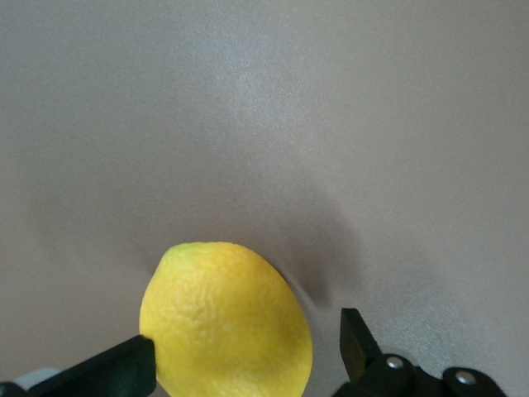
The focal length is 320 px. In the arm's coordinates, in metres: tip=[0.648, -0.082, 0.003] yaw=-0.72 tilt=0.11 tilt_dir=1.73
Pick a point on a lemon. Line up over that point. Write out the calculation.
Lemon: at (227, 318)
Spot straight below the gripper: (247, 323)
Offset right in the picture ~ -0.002 m
Offset up in the picture ~ 0.017 m
Picture right, in the arm's axes = (cos(yaw), sin(yaw)) = (cos(-0.72), sin(-0.72)) = (0.752, -0.659)
Picture up, in the arm's axes = (-sin(yaw), cos(yaw)) = (0.659, 0.752)
Move = offset right * picture right + offset up * picture up = -0.002 * (0.752, -0.659) + 0.017 * (0.659, 0.752) = (0.010, 0.014) m
Target = tip + move = (0.648, -0.082) + (0.010, 0.014) = (0.658, -0.068) m
Distance to move = sqrt(0.010**2 + 0.014**2) = 0.017 m
Already lined up (within 0.02 m)? 0.017 < 0.02, so yes
